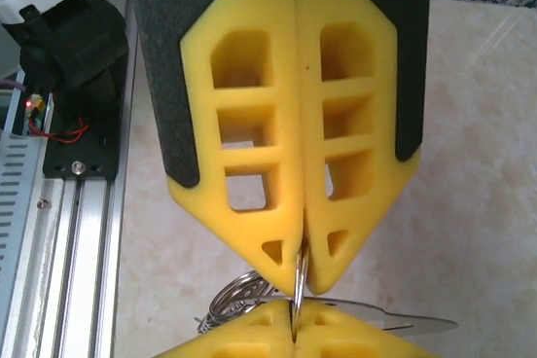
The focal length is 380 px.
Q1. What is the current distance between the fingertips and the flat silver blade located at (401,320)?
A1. ~0.360 metres

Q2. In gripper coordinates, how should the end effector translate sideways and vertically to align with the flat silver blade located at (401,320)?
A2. 0.116 metres to the right, then 0.247 metres down

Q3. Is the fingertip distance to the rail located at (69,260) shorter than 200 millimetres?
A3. Nope

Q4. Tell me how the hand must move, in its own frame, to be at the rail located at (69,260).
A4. 0.219 metres to the left, then 0.163 metres down, then 0.230 metres forward

